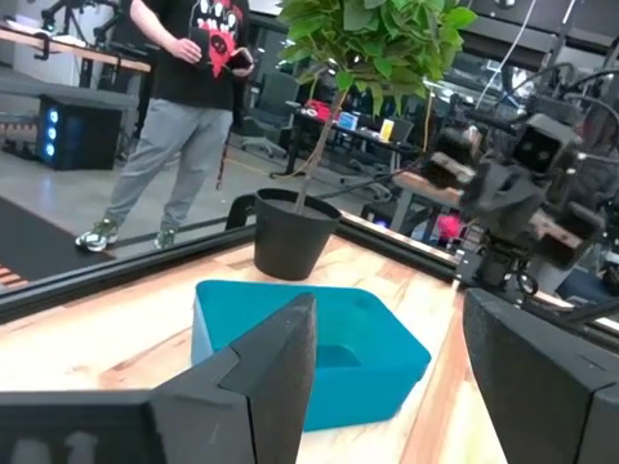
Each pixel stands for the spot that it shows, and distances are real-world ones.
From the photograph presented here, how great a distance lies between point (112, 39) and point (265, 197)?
3590 millimetres

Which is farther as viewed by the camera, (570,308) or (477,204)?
(570,308)

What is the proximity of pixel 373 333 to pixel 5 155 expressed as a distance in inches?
139.25

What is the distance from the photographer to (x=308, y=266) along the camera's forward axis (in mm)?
590

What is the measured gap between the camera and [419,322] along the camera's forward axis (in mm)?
572

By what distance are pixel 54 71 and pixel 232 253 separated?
350.0cm

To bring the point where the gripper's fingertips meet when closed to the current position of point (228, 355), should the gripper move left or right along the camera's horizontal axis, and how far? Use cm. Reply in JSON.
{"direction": "left", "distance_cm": 3.4}

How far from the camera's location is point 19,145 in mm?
3241

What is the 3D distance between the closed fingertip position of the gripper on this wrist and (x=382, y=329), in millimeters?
328

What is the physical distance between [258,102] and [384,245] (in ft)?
15.504

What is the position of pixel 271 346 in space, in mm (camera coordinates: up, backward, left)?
(-20, -74, 7)

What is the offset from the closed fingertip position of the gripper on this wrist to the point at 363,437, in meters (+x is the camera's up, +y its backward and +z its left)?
(-0.152, -0.236, -0.024)

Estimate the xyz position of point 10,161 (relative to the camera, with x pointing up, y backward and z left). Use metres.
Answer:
(0.482, -3.061, 2.042)

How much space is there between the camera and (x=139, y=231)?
8.497 ft

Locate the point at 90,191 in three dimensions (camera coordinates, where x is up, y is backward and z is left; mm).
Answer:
(273, -2961, 1466)

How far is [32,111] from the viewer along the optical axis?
10.679 ft

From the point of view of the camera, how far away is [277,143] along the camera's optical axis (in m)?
5.118

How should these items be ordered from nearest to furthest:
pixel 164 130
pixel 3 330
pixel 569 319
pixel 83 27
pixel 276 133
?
pixel 3 330, pixel 569 319, pixel 164 130, pixel 83 27, pixel 276 133

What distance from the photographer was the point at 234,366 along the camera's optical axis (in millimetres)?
67

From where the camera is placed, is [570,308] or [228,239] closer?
[228,239]

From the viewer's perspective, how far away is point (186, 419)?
0.042 metres

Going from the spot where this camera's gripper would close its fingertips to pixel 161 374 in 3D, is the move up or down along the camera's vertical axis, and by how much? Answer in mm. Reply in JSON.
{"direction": "down", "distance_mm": 98}

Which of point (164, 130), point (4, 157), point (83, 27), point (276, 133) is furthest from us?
point (276, 133)

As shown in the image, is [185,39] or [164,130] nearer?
[185,39]

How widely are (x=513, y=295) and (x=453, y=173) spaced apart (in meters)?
0.389

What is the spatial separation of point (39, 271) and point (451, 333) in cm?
193.5

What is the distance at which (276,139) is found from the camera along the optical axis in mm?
5136
